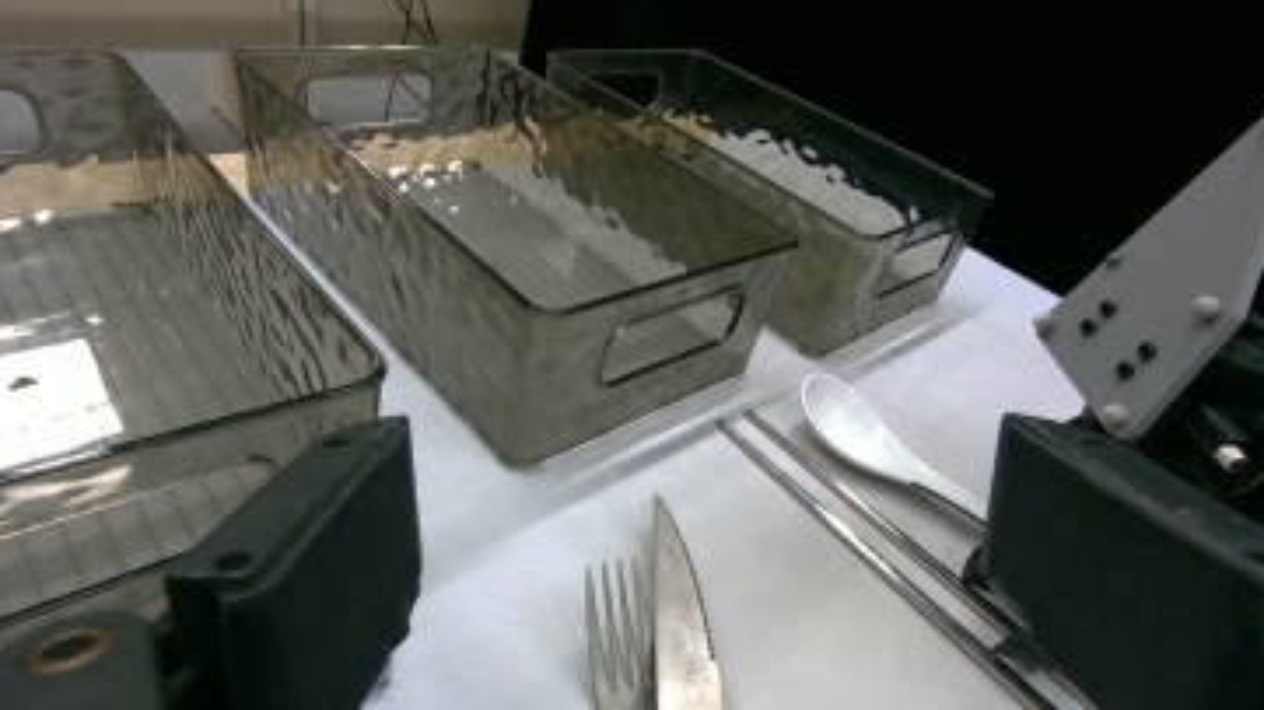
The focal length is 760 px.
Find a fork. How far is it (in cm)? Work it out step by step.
Position in the image: (621, 627)
Edges: (595, 672), (654, 671)
Apparent size = √((654 − 595)² + (672 − 671)²) = 59 px
True size ≈ 1.9 cm
Distance = focal length × true size ÷ apparent size = 760 × 1.9 ÷ 59 = 24.5 cm
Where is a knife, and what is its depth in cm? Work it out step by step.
Position in the image: (688, 676)
Edges: (655, 660), (711, 657)
Apparent size = √((711 − 655)² + (660 − 657)²) = 56 px
True size ≈ 1.8 cm
Distance = focal length × true size ÷ apparent size = 760 × 1.8 ÷ 56 = 24.4 cm
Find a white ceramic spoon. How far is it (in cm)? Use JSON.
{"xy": [849, 428], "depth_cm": 35.2}
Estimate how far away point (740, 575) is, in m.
0.29
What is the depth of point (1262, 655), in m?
0.06
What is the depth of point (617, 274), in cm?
43.6
